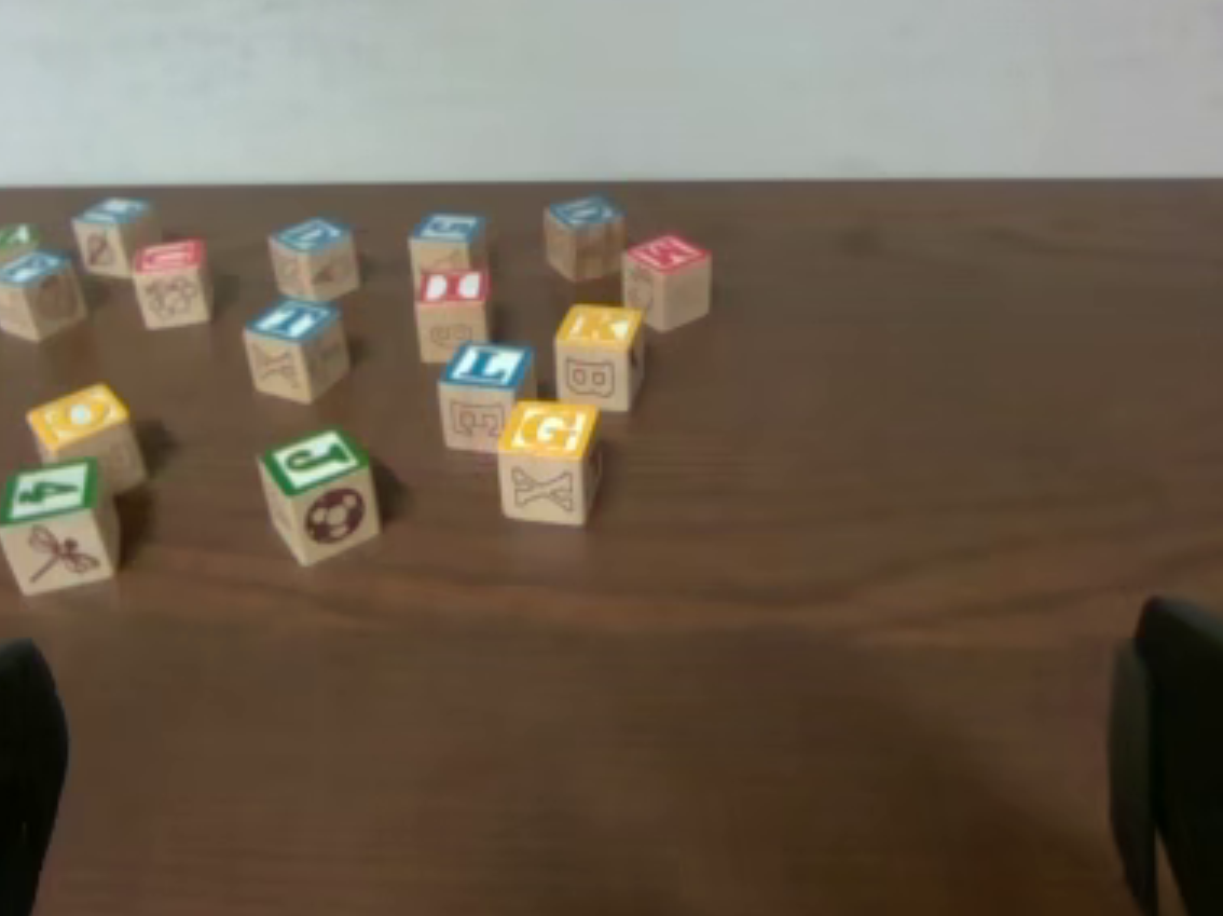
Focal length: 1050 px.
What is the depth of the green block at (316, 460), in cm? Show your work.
Actual size ≈ 2.9 cm
Opposite edges: (272, 477), (356, 445)
Size in the image = sqrt((356 - 272)^2 + (477 - 445)^2) = 90 px
Depth = focal length * actual size / size in the image = 1050 * 2.9 / 90 = 33.8 cm
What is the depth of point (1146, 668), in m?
0.091
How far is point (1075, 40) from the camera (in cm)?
55.8
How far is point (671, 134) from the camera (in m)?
0.604
